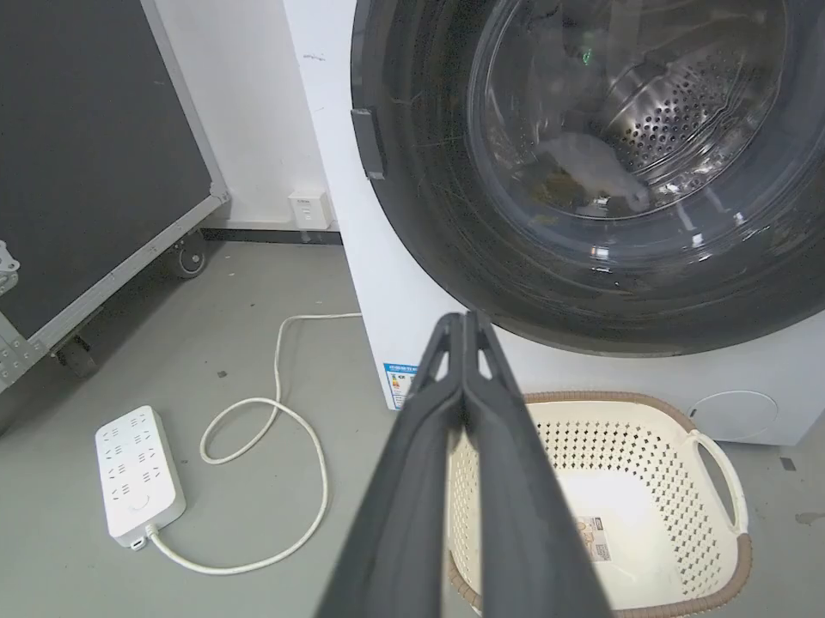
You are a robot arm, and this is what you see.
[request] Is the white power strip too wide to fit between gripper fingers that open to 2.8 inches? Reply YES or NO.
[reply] YES.
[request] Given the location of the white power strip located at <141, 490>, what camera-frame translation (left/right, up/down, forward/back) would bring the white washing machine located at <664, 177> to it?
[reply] Left by 26.8 inches, down by 16.0 inches, forward by 7.2 inches.
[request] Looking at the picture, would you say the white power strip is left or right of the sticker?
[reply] Left.
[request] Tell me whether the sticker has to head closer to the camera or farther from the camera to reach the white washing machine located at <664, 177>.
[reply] Closer.
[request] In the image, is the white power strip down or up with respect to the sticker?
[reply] Down.
